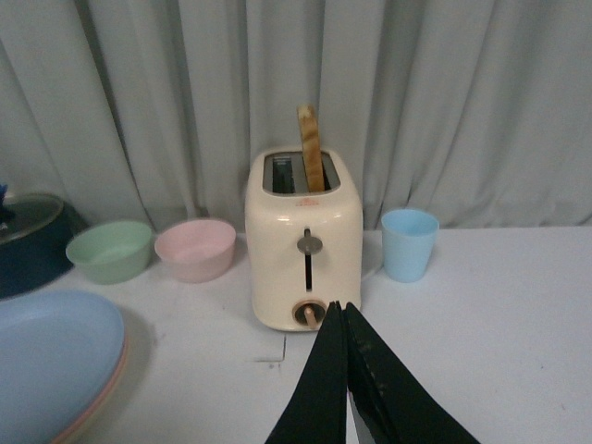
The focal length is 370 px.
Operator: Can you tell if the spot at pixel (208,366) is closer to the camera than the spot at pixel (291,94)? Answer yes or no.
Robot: Yes.
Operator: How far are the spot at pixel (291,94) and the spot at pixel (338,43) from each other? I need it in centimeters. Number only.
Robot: 8.9
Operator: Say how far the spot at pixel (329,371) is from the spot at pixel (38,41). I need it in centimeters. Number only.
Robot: 55.8
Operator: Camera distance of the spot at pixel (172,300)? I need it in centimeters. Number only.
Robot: 49.8
